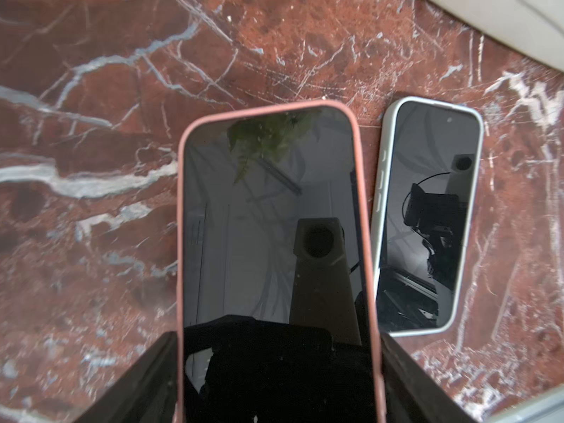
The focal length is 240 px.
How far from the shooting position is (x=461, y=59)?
0.171 metres

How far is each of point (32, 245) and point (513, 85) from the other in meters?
0.327

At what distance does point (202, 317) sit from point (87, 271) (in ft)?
0.253

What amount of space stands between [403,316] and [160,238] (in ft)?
0.546

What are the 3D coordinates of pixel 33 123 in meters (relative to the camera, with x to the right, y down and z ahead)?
(-0.118, -0.039, 0.109)

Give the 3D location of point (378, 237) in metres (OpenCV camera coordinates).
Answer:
(0.062, 0.016, 0.156)

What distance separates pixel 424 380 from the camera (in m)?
0.067

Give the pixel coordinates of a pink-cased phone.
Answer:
[270, 220]

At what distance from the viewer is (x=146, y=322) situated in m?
0.132

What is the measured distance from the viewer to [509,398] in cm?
22.6

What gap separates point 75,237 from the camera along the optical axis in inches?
4.66

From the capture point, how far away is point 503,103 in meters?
0.186

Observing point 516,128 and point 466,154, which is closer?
point 466,154

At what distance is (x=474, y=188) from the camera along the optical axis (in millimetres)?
172

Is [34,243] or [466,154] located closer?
[34,243]

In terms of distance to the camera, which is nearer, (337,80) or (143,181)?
(143,181)

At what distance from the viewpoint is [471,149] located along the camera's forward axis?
0.550 ft

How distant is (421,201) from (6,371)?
25.1cm
